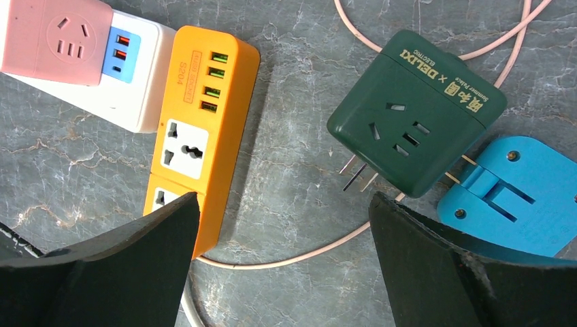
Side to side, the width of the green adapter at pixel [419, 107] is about 5.5 cm.
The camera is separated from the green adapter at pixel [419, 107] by 12.5 cm.
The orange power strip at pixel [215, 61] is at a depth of 18.4 cm.
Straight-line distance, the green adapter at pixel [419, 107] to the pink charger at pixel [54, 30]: 21.2 cm.
